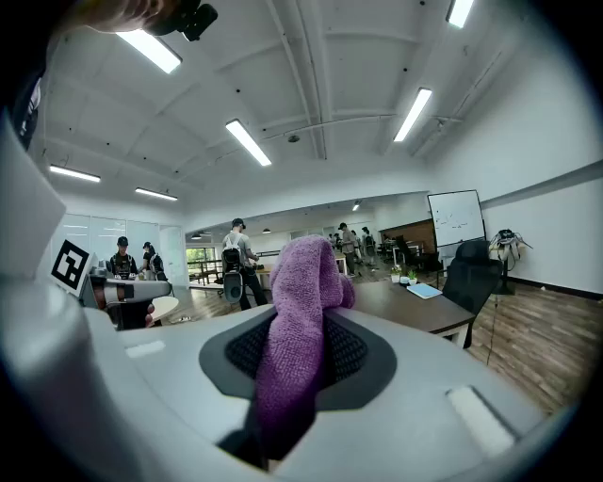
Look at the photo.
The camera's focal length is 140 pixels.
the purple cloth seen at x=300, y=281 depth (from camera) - 0.10 m
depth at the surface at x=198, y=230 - 4.55 m
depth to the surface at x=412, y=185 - 3.06 m
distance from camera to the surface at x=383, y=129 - 2.56 m
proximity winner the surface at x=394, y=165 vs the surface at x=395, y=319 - the surface at x=395, y=319
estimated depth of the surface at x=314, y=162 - 3.70 m
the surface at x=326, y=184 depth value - 3.61 m
